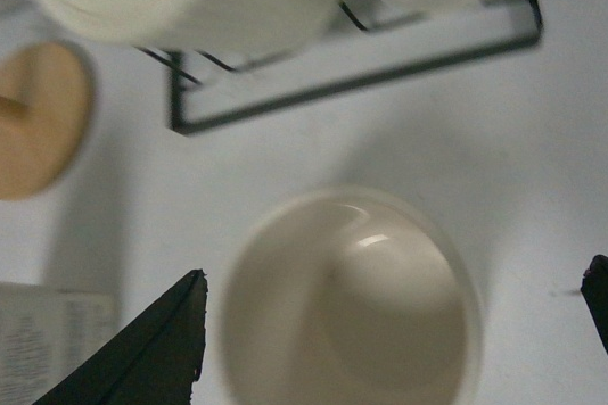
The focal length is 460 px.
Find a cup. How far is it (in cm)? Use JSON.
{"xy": [352, 319], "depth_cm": 23.0}
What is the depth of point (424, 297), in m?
0.22
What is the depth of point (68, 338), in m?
0.25
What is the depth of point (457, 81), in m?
0.24
